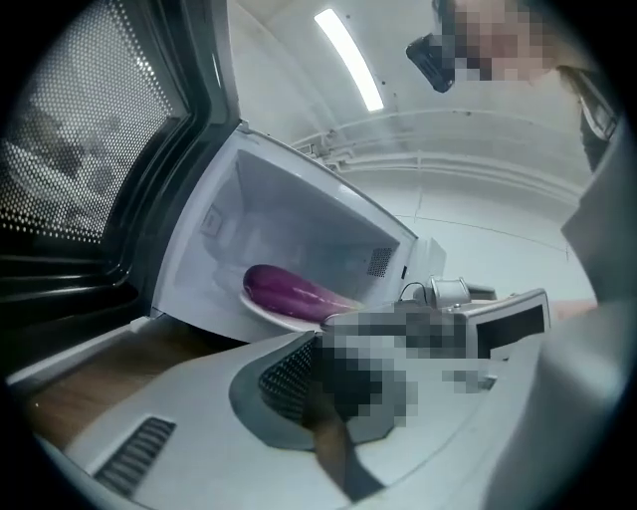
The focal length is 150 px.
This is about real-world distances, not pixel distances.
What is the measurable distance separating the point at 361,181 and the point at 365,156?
57.3cm

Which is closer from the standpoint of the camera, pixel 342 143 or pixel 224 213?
pixel 224 213

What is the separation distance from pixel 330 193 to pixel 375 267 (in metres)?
0.160

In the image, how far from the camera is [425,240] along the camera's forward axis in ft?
0.780

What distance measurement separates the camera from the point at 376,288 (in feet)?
0.819

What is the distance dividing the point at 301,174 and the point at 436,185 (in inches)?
103.32

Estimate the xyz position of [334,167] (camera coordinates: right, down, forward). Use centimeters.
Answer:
(30.0, -164.4, 258.1)

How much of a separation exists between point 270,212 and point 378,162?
2.308 m

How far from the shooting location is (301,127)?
93.58 inches

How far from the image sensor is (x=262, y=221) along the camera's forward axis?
0.391 meters

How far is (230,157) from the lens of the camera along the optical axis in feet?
0.450

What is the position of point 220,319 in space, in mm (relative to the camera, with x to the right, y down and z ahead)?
(-110, 71, 142)

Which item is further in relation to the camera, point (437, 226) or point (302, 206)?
point (437, 226)

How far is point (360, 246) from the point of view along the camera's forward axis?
1.058ft

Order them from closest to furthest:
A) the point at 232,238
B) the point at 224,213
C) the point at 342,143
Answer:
1. the point at 224,213
2. the point at 232,238
3. the point at 342,143

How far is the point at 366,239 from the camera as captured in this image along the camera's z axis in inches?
11.10

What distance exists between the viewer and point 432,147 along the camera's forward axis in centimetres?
172.7
